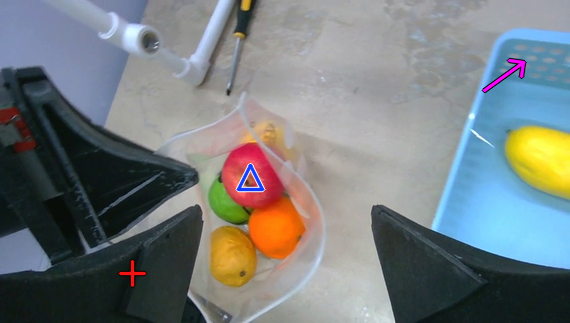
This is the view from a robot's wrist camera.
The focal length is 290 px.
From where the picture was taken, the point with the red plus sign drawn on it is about 0.08 meters away.
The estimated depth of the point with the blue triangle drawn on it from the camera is 0.31 meters.
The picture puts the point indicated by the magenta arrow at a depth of 0.30 meters.
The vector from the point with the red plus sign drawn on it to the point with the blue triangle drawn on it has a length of 0.23 meters.
